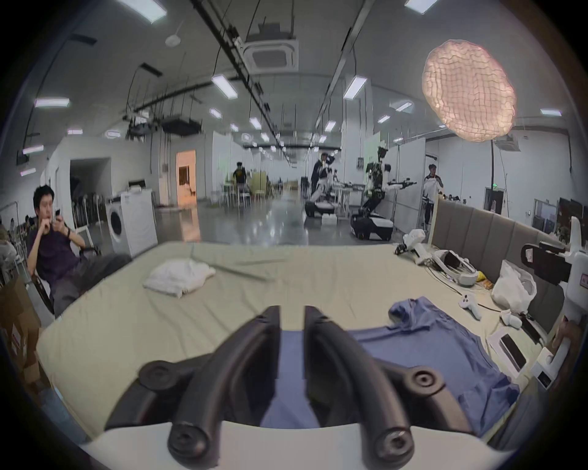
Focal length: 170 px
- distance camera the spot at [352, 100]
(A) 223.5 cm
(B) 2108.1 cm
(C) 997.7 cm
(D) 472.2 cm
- D
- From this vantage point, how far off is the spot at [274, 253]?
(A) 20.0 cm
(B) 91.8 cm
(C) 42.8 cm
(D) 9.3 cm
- B
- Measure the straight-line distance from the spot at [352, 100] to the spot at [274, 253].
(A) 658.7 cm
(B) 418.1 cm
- A
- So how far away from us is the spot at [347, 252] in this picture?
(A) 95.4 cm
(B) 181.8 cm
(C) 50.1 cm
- A
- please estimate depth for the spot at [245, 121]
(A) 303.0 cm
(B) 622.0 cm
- B
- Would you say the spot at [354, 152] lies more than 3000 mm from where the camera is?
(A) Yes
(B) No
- A
